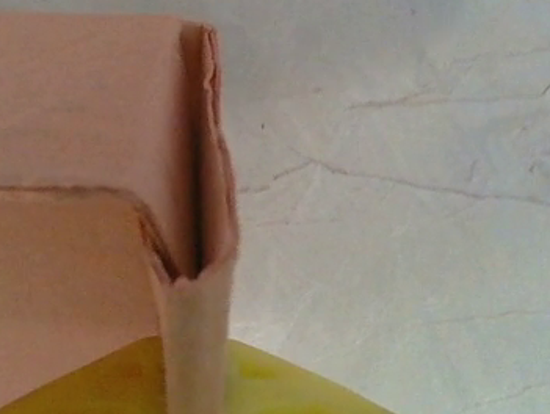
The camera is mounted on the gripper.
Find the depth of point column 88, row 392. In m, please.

The camera is 0.074 metres from point column 88, row 392.

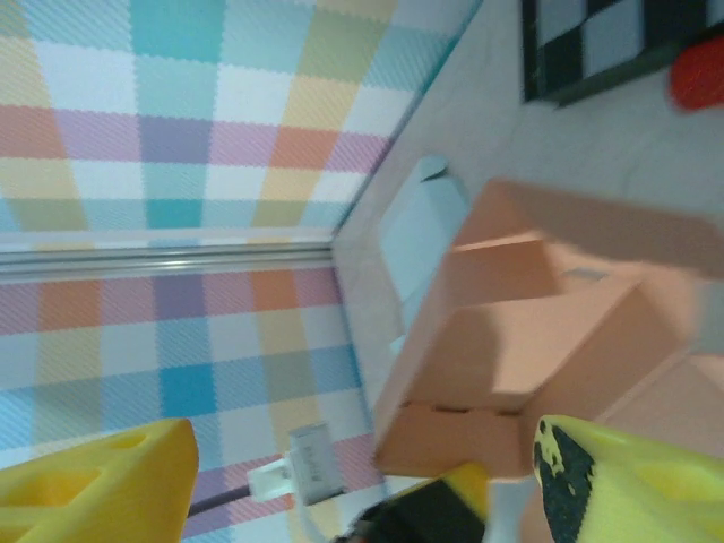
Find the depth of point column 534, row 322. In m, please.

The camera is 0.234 metres from point column 534, row 322.

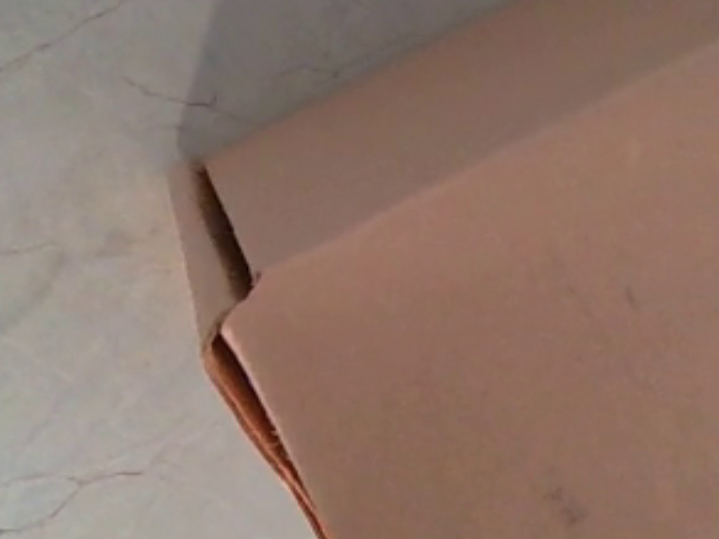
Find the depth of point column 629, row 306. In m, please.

The camera is 0.090 metres from point column 629, row 306.

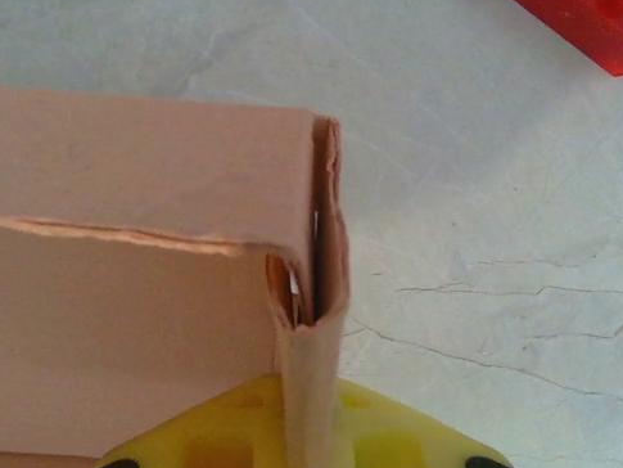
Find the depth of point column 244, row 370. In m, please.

The camera is 0.117 metres from point column 244, row 370.

